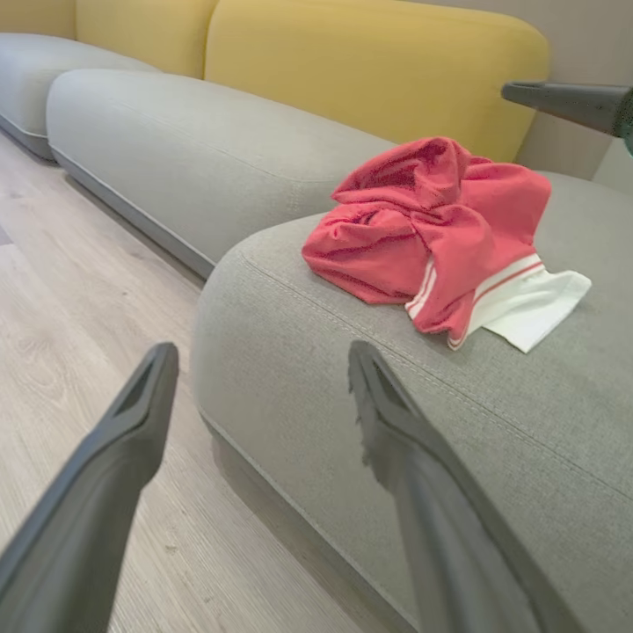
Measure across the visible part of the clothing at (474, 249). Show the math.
True size ~ 25.4 cm
Opposite edges: (345, 179), (576, 305)
Apparent size = sqrt((576 - 345)**2 + (305 - 179)**2) = 263 px
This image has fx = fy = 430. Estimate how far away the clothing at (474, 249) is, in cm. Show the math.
Depth = focal length * true size / apparent size = 430 * 25.4 / 263 = 41.5 cm
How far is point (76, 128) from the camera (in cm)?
127.5
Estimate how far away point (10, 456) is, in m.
0.59
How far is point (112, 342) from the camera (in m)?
0.82
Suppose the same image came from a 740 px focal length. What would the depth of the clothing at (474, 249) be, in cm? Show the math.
Depth = focal length * true size / apparent size = 740 * 25.4 / 263 = 71.5 cm
